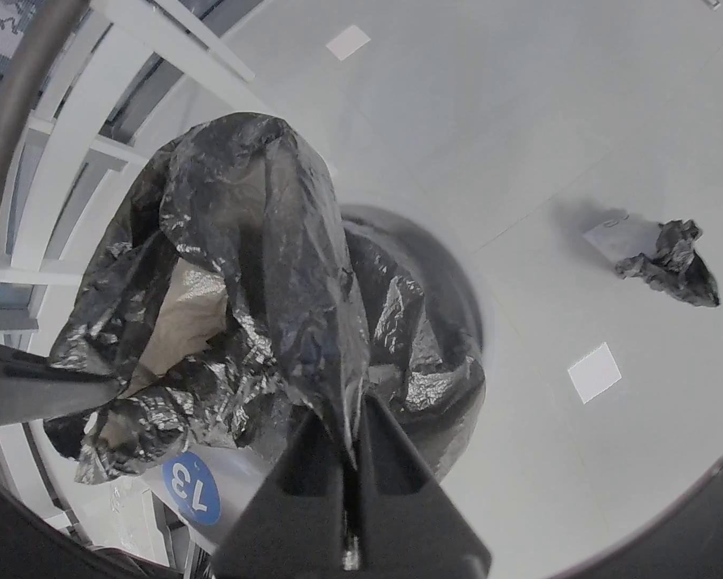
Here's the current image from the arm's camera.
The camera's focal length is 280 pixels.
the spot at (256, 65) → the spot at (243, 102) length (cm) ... 47.4
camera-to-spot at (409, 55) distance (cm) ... 41.0
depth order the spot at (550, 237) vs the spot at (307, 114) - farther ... spot at (307, 114)
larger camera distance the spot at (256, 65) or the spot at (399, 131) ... spot at (256, 65)
